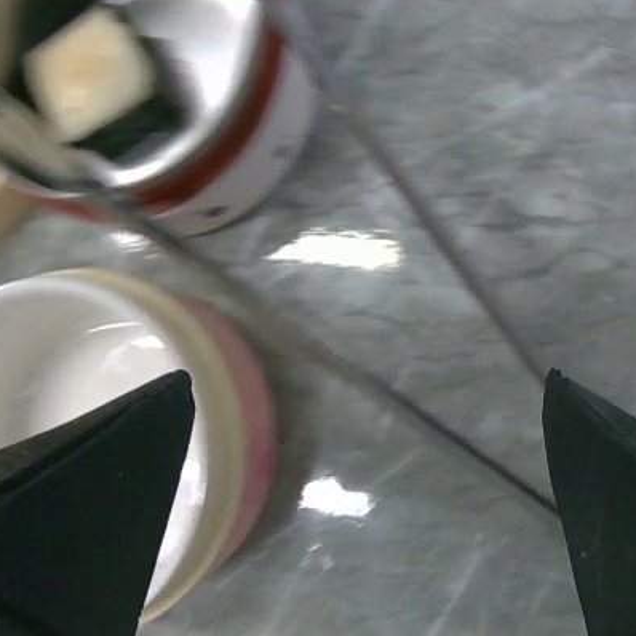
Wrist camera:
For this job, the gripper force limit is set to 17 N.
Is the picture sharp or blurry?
It is rather blurry, with bright reflections on the grey surface.
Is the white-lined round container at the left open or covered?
It is open at the top.
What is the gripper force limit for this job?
17 N
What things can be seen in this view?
A white-lined bowl or cup, a round silver-rimmed container with a pale block in it, two thin dark rods or cables, dark gripper fingers and a grey marbled surface.
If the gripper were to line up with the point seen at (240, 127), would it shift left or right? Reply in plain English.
Hmm, left.
